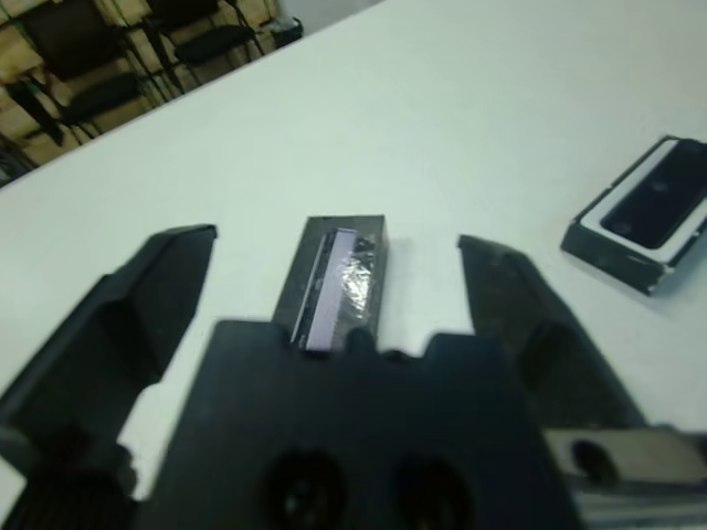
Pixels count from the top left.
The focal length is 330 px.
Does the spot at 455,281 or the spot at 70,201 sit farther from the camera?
the spot at 70,201

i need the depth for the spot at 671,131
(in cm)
Roughly 22.7 cm from the viewpoint.

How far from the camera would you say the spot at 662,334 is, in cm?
Looks like 15.0 cm.

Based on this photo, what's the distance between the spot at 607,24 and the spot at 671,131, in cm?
Best guess: 22.0 cm.

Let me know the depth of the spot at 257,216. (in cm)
Maybe 27.4 cm.

